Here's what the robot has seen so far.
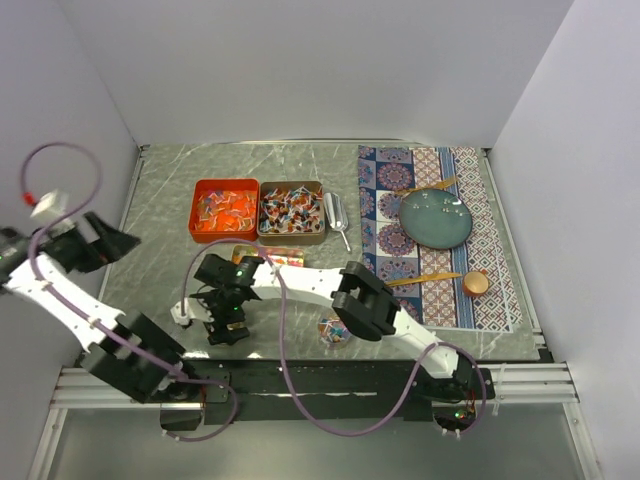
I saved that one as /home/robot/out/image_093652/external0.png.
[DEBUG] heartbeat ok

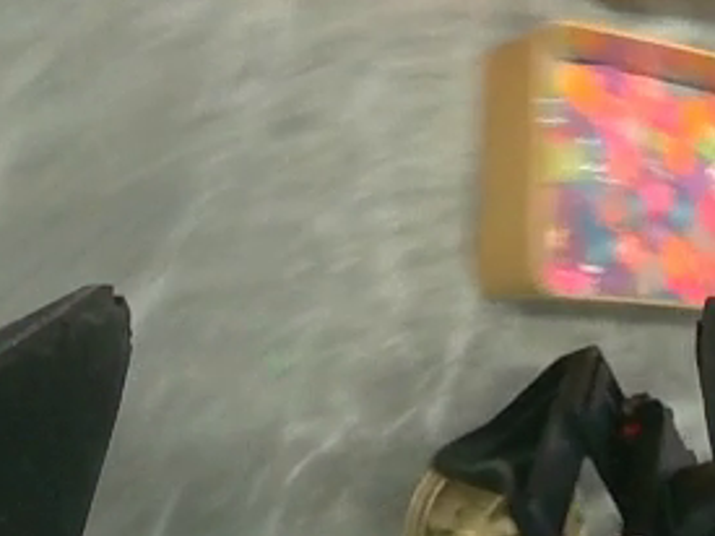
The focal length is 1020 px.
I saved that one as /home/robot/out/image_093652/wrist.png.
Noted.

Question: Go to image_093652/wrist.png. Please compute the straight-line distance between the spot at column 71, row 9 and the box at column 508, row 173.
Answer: 7.2 inches or so.

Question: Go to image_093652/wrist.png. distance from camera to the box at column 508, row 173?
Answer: Estimated at 16.7 inches.

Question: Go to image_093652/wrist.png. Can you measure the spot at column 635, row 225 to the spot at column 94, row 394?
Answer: About 14.8 inches, straight-line.

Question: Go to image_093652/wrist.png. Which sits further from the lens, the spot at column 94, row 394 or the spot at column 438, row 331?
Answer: The spot at column 438, row 331 lies farther out.

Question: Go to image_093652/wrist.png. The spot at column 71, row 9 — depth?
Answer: Maybe 14.7 inches.

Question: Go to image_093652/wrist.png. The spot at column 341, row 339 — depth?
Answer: The spot at column 341, row 339 sits about 16.3 inches away.

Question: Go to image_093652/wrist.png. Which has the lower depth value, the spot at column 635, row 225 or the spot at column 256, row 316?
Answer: The closer one is the spot at column 256, row 316.

